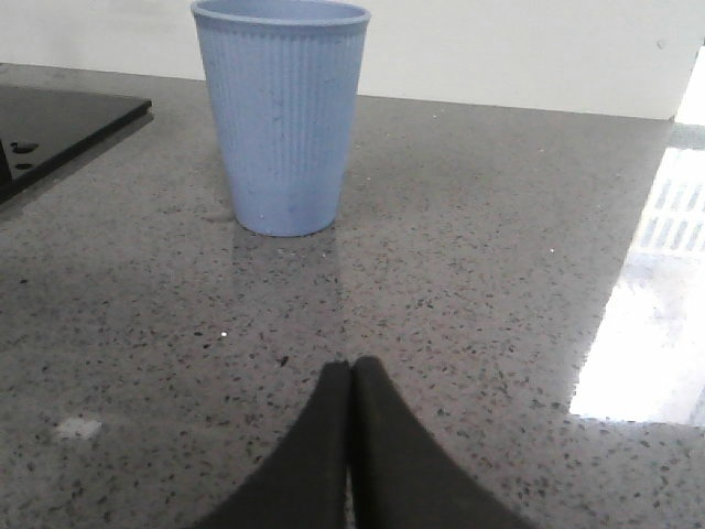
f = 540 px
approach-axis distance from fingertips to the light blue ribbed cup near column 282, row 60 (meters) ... 0.136
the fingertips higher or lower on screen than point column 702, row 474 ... higher
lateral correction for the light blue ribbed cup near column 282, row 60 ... left
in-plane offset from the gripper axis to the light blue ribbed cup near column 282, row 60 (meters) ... left: 0.029, then up: 0.067
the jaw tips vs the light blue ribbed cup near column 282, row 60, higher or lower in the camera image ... lower
